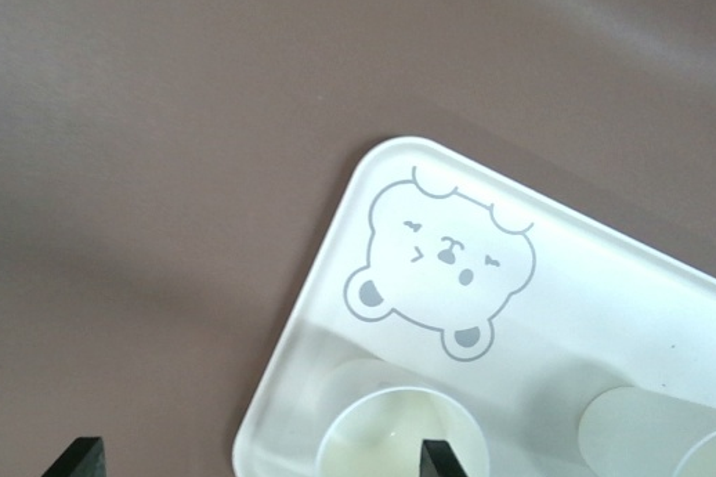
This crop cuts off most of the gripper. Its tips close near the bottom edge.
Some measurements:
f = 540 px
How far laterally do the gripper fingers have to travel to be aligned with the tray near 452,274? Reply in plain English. Lining my fingers up with the tray takes a sideways move of 10 cm right.
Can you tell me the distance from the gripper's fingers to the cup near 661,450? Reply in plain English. The cup near 661,450 is located 21 cm from the end effector's fingertips.
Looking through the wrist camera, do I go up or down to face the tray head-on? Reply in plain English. In image space, the end effector points at the tray after moving up.
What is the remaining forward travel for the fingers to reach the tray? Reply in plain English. The along-axis distance from the fingertips to the tray works out to 14 cm.
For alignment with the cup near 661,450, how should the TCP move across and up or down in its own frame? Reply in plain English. To center the cup near 661,450 on the tool axis, the gripper moves 19 cm right and 3 cm down.
